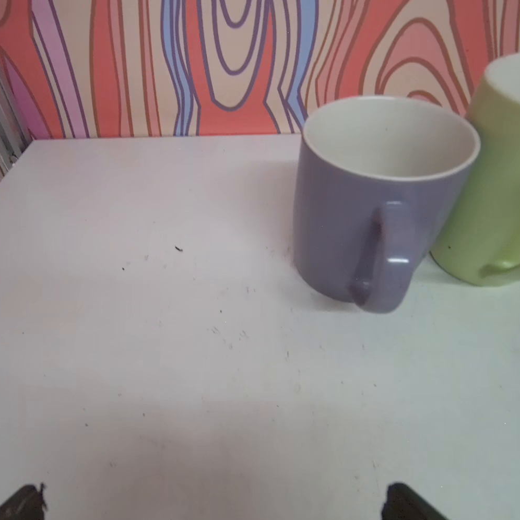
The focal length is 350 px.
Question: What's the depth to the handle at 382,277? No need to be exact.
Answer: 16 centimetres

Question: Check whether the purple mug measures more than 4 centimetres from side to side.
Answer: Yes

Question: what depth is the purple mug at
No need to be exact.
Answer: 23 centimetres

